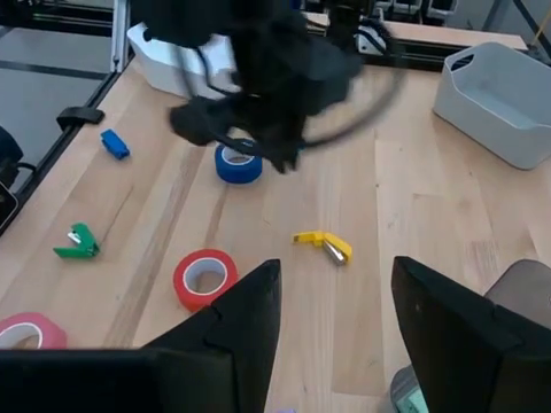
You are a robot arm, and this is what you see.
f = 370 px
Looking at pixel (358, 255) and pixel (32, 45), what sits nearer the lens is pixel (358, 255).
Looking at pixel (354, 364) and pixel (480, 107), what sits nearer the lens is pixel (354, 364).
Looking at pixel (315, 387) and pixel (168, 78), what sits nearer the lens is pixel (315, 387).
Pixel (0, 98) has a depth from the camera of 194.9 cm.
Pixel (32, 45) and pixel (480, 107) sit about 262.2 cm from each other.
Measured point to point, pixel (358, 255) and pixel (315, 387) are 14.9 cm apart.
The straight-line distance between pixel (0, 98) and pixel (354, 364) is 227.4 cm.
